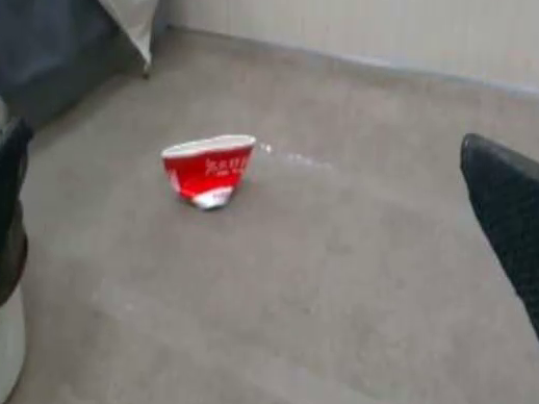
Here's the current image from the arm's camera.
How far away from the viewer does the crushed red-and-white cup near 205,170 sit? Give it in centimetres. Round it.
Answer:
84cm.
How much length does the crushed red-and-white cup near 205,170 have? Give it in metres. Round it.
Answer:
0.13m.
